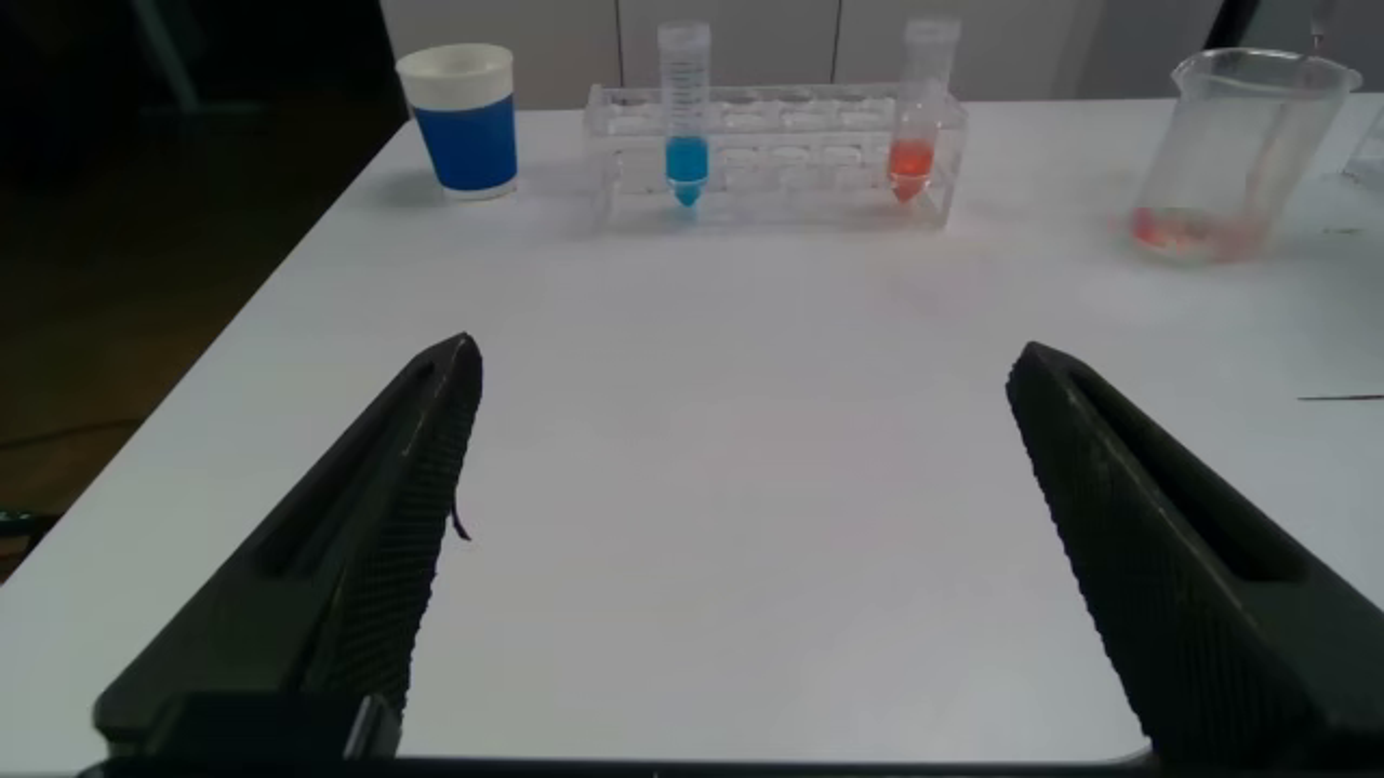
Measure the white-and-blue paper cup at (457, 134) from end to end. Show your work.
Real size ≈ 10.6 cm
Edges: (453, 46), (460, 197)
Size in the image = sqrt((460 - 453)^2 + (197 - 46)^2) = 151 px
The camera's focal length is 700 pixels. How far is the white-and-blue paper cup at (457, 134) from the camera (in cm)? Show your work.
Distance from the camera = focal length * real size / size in the image = 700 * 10.6 / 151 = 49.1 cm
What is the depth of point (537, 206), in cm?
50.1
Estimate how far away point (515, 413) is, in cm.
33.5
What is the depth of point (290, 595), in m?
0.071
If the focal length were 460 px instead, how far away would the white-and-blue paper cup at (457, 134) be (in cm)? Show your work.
Distance from the camera = focal length * real size / size in the image = 460 * 10.6 / 151 = 32.3 cm
